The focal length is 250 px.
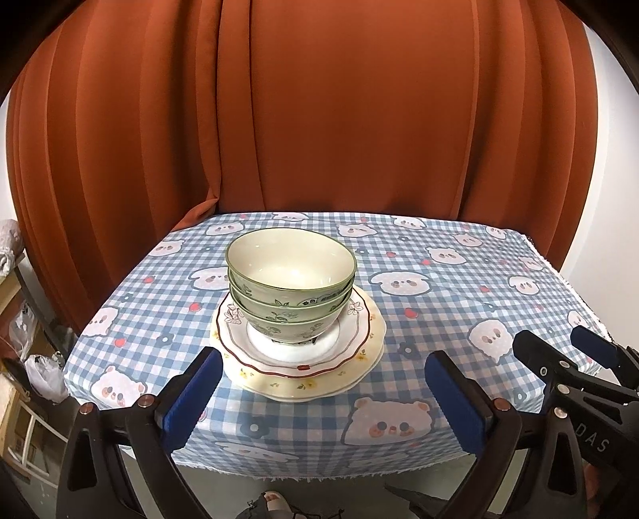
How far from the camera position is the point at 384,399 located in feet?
0.80

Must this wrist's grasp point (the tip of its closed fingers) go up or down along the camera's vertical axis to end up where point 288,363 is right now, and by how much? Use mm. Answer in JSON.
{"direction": "down", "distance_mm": 51}

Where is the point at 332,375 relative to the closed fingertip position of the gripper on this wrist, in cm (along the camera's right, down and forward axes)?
(1.0, 5.6, 9.1)

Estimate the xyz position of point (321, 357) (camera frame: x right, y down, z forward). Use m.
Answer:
(-0.001, 0.082, 0.249)

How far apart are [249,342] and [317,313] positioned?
0.337 feet

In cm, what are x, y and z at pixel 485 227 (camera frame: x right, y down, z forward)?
(54.0, -17.2, 67.4)

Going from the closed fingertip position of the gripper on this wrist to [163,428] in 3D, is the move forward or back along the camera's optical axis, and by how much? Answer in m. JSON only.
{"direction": "back", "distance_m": 0.072}

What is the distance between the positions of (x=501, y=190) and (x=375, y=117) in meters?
0.49

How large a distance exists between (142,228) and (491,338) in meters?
0.89

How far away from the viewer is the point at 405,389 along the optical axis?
254 millimetres

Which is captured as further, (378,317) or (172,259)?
(172,259)

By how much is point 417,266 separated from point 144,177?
28.48 inches

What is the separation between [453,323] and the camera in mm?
345

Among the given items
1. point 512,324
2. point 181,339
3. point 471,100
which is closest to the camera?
point 181,339

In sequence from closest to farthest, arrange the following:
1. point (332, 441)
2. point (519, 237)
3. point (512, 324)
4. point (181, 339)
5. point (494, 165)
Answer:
point (332, 441), point (181, 339), point (512, 324), point (494, 165), point (519, 237)

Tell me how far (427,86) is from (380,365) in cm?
65.6

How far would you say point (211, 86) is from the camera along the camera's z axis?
410mm

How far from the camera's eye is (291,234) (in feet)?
0.91

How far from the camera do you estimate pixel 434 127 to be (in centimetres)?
52.0

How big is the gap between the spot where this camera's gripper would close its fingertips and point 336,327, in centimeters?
16.7

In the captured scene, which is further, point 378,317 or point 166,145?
point 166,145

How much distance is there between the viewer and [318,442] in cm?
20.5

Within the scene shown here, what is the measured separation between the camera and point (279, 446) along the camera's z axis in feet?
0.67

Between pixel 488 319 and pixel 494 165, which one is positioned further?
pixel 494 165

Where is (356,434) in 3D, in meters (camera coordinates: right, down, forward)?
(0.034, 0.156, 0.210)

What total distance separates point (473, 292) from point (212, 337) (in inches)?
17.60

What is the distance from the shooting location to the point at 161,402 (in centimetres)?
6.7
